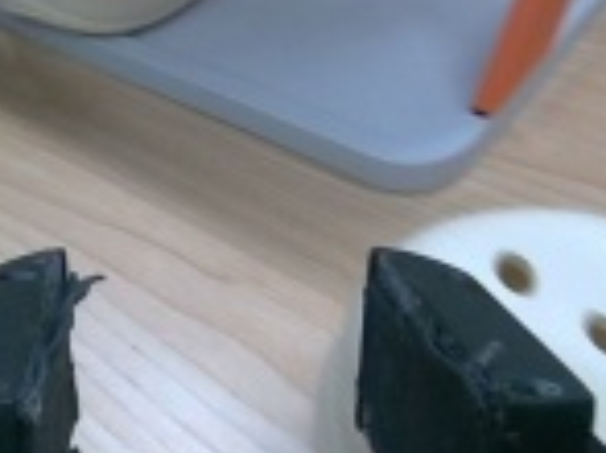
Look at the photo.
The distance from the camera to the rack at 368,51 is 12 in.
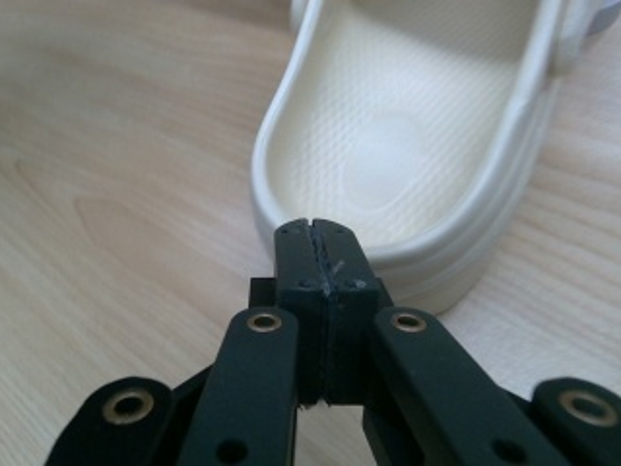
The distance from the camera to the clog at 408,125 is 7 in.
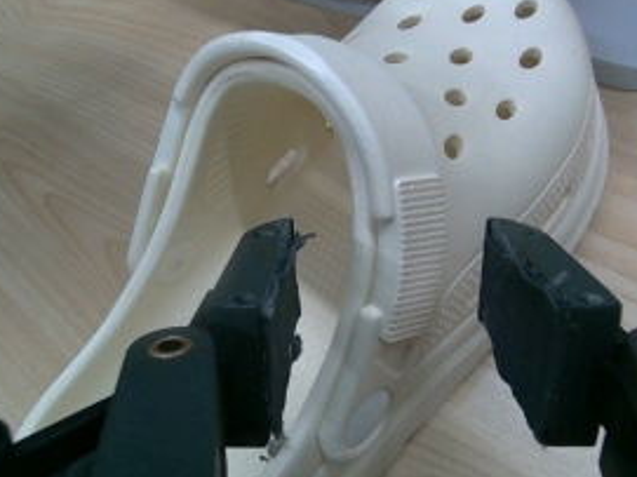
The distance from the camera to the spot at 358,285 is 4 in.
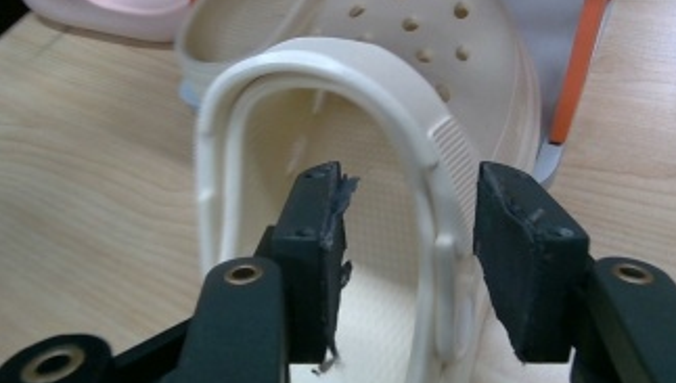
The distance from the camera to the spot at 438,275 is 4 in.
